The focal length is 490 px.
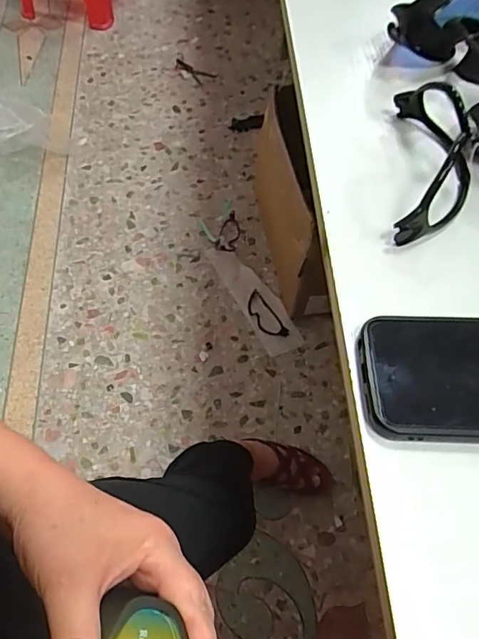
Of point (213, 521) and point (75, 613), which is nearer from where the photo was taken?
point (75, 613)

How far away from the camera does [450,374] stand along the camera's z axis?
0.29 metres

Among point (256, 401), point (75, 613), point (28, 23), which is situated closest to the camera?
point (75, 613)

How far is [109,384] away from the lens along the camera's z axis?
1.12 metres

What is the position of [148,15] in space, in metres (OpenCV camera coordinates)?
(-0.350, -1.109, 1.976)

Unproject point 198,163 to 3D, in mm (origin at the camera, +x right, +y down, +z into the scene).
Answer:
(-133, -466, 1574)

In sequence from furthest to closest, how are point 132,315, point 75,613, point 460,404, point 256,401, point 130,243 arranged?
point 130,243
point 132,315
point 256,401
point 460,404
point 75,613

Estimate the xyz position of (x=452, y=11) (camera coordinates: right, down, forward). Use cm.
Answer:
(19.7, -28.5, 53.3)

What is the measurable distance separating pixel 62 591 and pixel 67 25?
2237 mm

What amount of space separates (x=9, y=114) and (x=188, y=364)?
87.1 cm

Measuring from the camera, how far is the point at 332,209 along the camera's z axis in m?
0.38

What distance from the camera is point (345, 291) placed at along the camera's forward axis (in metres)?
0.34

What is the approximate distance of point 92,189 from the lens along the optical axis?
1.48 meters

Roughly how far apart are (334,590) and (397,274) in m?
0.78

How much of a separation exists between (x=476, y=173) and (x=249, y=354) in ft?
2.68

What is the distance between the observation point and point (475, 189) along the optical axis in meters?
0.40

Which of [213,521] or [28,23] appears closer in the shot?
[213,521]

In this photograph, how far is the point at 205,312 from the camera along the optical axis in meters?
1.26

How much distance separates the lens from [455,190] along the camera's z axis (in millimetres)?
399

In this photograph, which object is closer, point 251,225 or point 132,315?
point 132,315

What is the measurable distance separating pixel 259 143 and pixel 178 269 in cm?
53.4

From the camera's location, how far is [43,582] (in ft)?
0.69

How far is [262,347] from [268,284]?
7.50 inches
